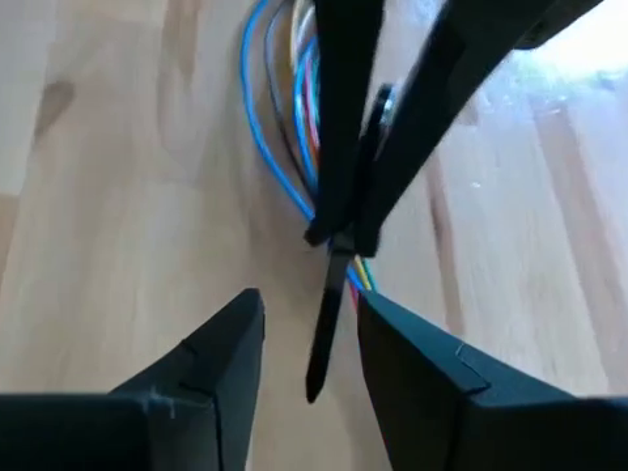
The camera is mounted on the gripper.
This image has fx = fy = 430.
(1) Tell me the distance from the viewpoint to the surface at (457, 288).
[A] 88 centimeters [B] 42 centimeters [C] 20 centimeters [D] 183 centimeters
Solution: [C]
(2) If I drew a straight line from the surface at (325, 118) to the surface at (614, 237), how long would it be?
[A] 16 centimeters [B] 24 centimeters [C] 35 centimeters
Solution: [B]
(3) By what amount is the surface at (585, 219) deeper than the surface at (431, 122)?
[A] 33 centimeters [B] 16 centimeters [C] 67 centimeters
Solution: [B]
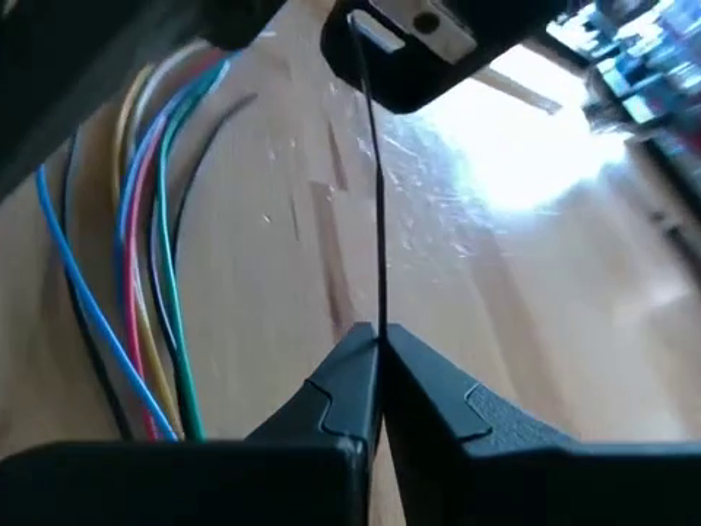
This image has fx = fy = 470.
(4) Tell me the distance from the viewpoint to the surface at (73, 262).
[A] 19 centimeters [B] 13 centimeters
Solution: [B]
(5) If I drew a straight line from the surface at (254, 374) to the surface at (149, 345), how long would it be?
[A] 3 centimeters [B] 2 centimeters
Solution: [A]
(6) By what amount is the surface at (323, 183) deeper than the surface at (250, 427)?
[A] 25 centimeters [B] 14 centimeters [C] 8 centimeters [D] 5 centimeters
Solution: [C]
